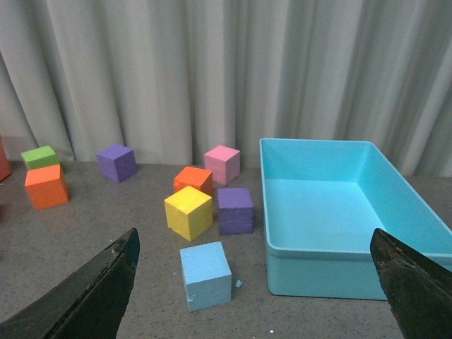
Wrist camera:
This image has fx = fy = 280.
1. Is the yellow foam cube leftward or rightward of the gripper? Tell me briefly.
Left, as far as I can tell.
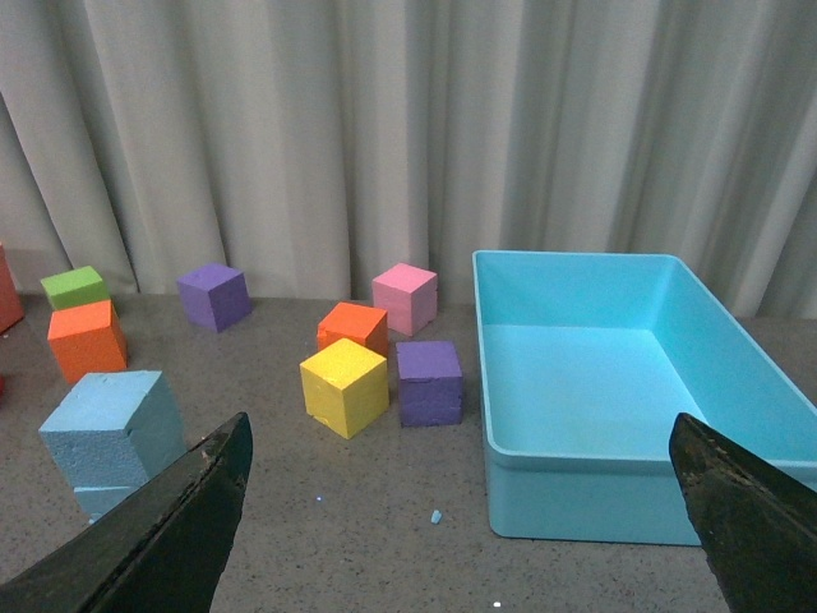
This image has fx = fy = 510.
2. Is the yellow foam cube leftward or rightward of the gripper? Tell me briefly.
Left, as far as I can tell.
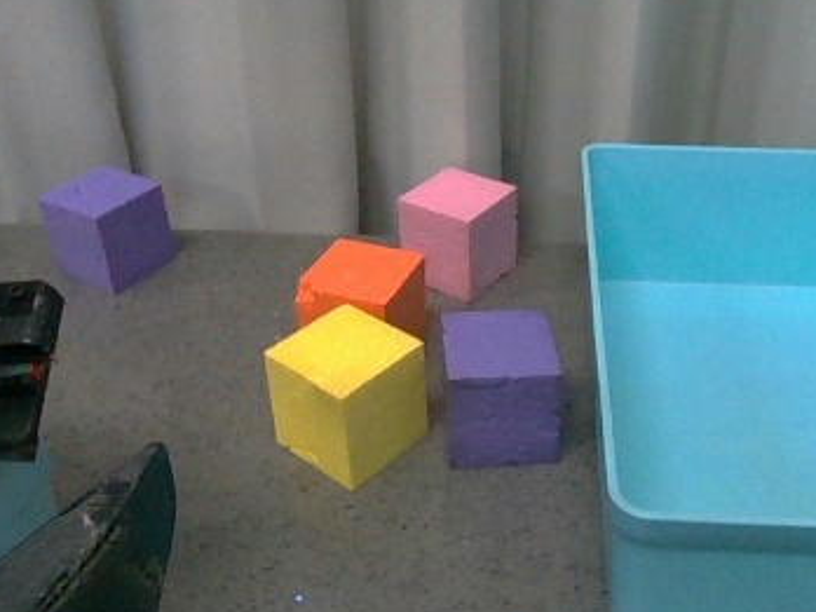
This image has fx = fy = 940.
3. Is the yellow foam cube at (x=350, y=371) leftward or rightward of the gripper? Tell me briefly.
Left, as far as I can tell.
